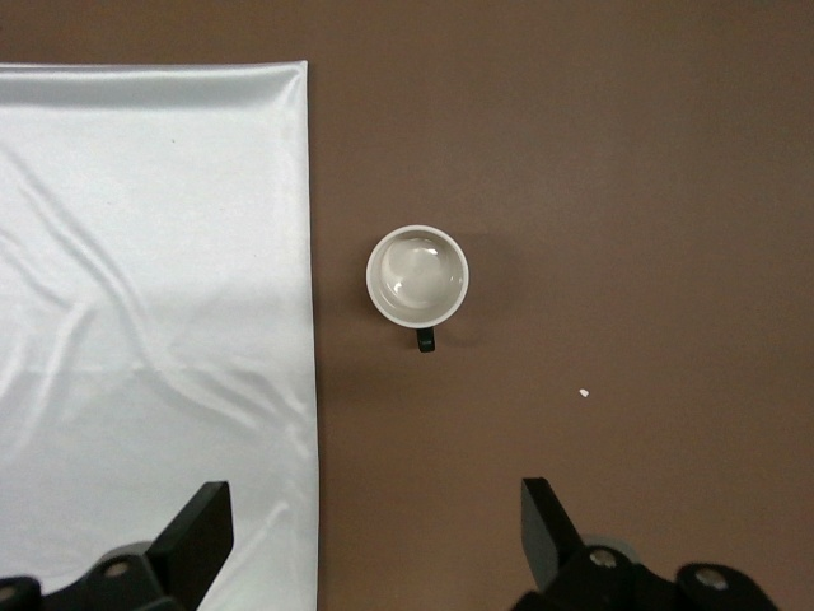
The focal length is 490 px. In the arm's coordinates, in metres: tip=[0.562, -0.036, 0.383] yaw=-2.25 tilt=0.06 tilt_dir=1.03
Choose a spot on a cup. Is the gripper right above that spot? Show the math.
Cup: pixel (416, 266)
Spot straight below the gripper: (413, 331)
Offset right in the picture ~ 0.001 m
Offset up in the picture ~ 0.056 m
Picture right, in the arm's axes = (cos(yaw), sin(yaw)) = (cos(-2.25), sin(-2.25)) = (-0.628, -0.778)
Picture up, in the arm's axes = (-sin(yaw), cos(yaw)) = (0.778, -0.628)
Move = offset right * picture right + offset up * picture up = 0.001 * (-0.628, -0.778) + 0.056 * (0.778, -0.628) = (0.043, -0.036) m
New position = tip + move = (0.562, -0.036) + (0.043, -0.036) = (0.605, -0.072) m
Length of the move = sqrt(0.043**2 + (-0.036)**2) = 0.056 m
Lined up (within 0.02 m)? 0.056 >= 0.02, so no
